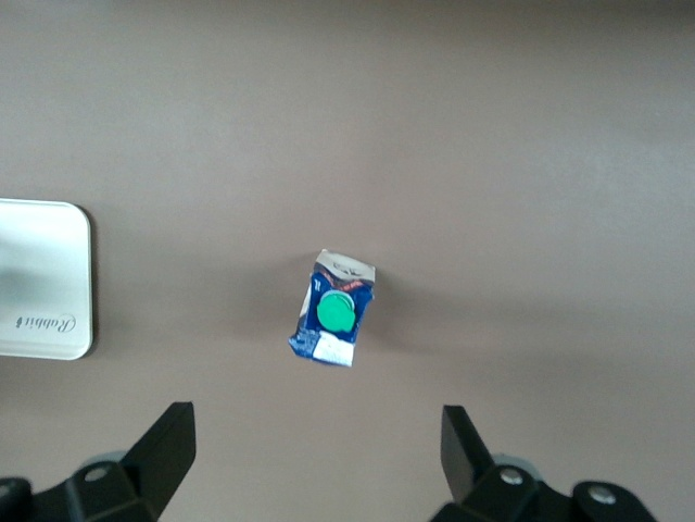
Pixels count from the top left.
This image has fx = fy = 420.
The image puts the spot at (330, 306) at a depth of 0.369 m.
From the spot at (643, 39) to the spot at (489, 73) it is 0.186 m.
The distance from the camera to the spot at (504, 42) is 0.513 m.
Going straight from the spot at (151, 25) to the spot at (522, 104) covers 0.482 m.
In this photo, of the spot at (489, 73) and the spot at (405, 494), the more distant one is the spot at (405, 494).
